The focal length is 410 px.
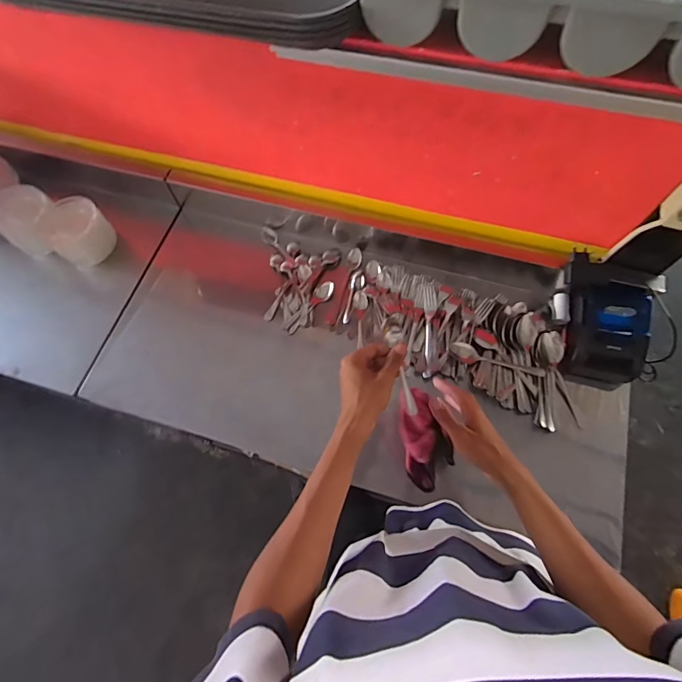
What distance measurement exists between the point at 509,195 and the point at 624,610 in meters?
0.613

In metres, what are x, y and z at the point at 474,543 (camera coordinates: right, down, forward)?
(0.159, 0.241, 0.487)

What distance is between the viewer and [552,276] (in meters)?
0.854

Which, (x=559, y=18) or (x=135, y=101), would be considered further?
(x=135, y=101)

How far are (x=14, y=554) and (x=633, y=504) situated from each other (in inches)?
93.19

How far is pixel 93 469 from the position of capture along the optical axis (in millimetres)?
1707

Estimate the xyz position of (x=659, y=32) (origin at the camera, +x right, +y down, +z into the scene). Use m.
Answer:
(0.344, -0.334, 0.444)

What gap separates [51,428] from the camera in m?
1.766

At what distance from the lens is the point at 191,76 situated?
2.429ft

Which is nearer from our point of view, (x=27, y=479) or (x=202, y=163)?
(x=202, y=163)

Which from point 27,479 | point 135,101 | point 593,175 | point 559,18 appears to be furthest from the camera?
point 27,479

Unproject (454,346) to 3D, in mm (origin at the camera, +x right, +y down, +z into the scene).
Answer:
(211, 10, 764)

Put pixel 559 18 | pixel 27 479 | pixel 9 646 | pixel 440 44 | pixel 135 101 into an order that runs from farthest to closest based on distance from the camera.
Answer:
1. pixel 27 479
2. pixel 9 646
3. pixel 135 101
4. pixel 440 44
5. pixel 559 18

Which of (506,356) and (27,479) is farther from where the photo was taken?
(27,479)

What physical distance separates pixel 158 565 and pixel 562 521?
1521 mm

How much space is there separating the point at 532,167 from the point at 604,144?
0.100m

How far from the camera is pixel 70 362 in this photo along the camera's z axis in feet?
2.807

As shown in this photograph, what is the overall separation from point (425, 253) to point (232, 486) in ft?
3.625

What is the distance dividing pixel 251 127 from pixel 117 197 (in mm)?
500

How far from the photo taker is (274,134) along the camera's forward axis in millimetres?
759

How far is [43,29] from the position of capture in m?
0.795

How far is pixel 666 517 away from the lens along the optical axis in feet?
4.879

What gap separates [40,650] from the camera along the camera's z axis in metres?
1.470
